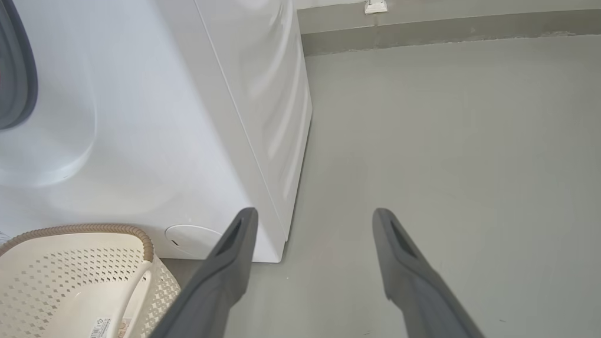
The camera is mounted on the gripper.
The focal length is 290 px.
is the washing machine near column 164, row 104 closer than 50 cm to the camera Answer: yes
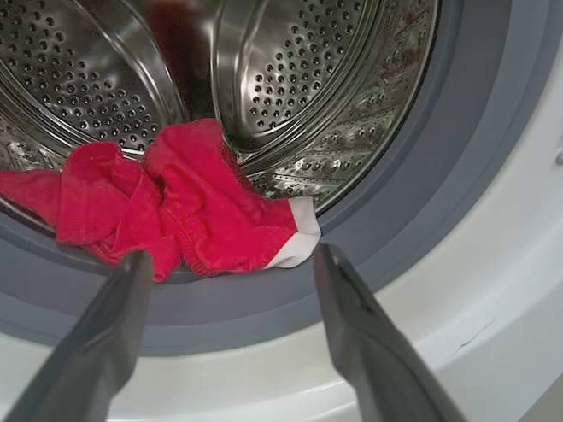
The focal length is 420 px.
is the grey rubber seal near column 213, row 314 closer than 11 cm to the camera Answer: no
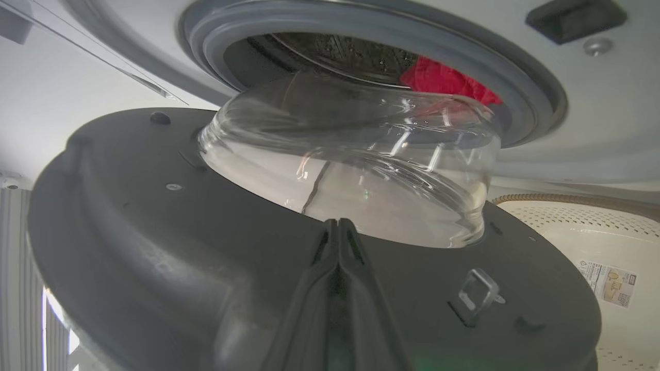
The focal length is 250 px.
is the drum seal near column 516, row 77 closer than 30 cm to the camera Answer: yes
